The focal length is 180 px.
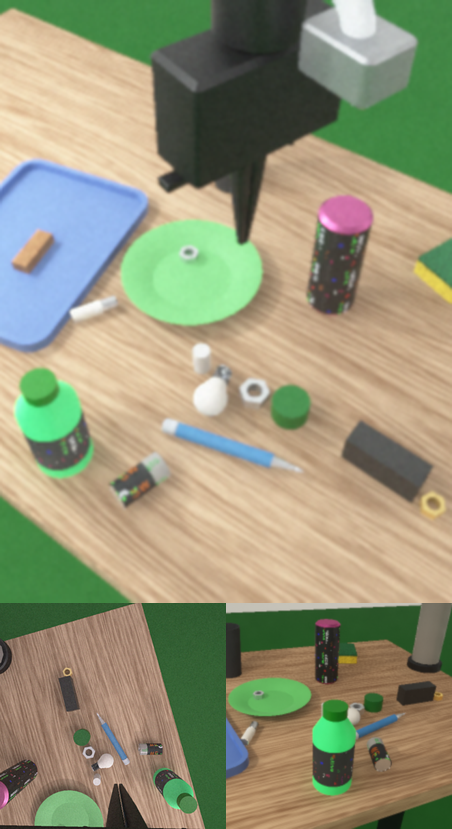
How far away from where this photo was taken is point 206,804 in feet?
4.088

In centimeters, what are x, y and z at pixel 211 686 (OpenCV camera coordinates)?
(66.9, -20.5, 124.1)

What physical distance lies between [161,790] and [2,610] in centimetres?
146.5

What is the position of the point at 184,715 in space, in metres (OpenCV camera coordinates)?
(0.490, -0.005, 1.233)

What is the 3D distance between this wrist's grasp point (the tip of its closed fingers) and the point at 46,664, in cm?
35.8

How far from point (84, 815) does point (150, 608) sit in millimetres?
1302

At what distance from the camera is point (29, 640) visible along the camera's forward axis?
0.405 meters

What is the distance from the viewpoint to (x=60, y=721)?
410 millimetres

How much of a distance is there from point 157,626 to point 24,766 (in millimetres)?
1222

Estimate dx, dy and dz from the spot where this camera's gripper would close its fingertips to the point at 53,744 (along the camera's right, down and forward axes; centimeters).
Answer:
(-14.6, 1.0, 26.8)

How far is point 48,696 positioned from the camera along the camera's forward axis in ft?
1.340

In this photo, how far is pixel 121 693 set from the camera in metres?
0.417

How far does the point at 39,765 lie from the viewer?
1.340 feet

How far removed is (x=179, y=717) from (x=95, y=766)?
0.981 metres

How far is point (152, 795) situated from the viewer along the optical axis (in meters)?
0.423

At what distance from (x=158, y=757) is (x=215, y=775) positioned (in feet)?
3.475

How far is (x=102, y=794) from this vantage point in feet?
1.368

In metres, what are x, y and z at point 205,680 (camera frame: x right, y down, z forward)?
(0.630, -0.243, 1.239)

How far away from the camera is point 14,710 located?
40.4 cm

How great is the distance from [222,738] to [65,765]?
47.25 inches
